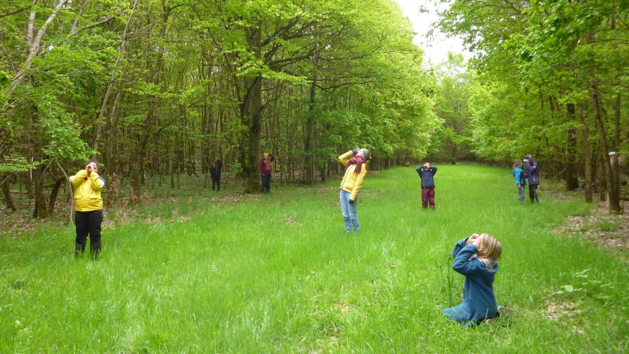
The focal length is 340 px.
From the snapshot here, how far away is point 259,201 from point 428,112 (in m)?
24.9

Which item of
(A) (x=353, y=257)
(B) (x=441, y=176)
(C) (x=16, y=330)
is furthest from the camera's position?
(B) (x=441, y=176)

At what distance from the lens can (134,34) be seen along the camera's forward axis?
1168cm

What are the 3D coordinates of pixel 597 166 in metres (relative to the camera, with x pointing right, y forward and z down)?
(12.14, 14.45, -0.43)

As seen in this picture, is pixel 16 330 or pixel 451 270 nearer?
pixel 16 330

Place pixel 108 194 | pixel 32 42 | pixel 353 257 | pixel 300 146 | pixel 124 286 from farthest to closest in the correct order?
pixel 300 146 → pixel 108 194 → pixel 32 42 → pixel 353 257 → pixel 124 286

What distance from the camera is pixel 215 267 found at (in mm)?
5664

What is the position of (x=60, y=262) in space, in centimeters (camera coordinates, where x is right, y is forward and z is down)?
(-426, 565, 144)

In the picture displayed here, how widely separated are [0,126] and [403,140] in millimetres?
27993

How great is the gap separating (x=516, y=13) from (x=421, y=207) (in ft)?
25.8

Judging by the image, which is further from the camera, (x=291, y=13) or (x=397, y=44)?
(x=397, y=44)

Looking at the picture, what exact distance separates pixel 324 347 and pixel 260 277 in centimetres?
197

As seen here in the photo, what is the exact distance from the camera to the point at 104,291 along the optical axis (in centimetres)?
446

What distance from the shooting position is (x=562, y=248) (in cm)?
585

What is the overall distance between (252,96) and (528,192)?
1434 centimetres

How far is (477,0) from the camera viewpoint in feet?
40.4

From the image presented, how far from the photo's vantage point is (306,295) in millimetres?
4398

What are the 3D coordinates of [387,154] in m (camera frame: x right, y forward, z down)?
(6.12, 28.06, -1.86)

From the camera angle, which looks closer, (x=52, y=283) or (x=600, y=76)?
(x=52, y=283)

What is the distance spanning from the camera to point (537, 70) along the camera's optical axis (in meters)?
6.39

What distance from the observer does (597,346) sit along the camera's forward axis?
9.75ft

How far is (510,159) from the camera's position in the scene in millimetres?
34688

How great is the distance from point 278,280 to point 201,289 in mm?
1058
